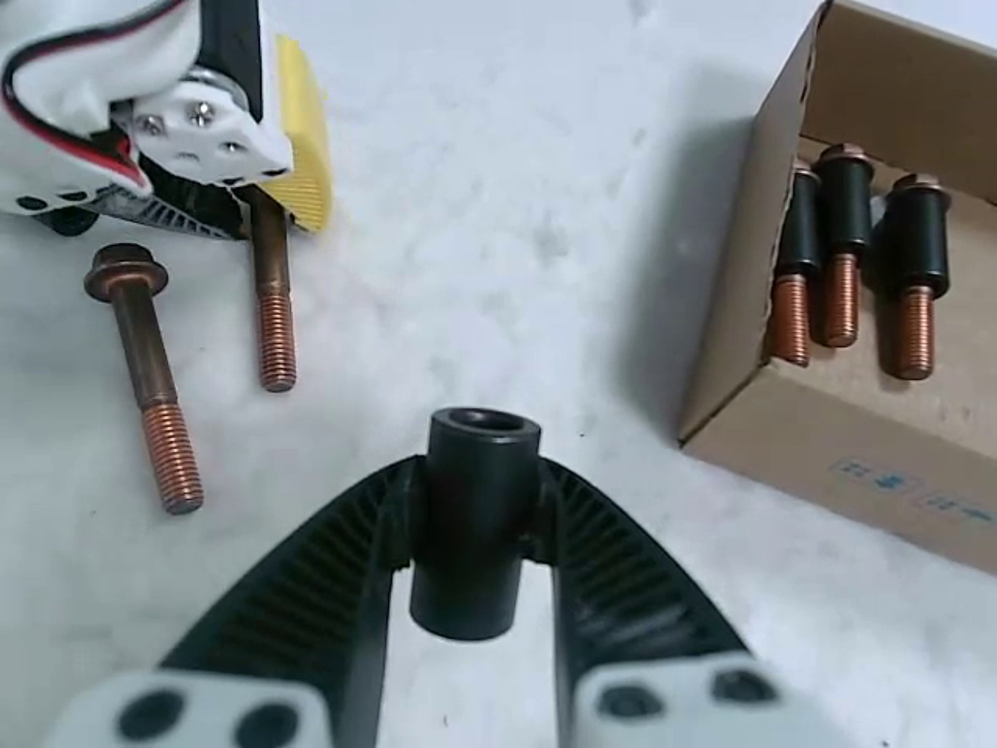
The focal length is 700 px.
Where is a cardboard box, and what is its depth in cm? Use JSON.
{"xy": [898, 455], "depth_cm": 15.1}
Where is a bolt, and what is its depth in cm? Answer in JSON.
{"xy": [126, 276], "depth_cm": 18.3}
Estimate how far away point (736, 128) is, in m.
0.26
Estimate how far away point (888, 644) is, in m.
0.17
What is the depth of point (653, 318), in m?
0.22
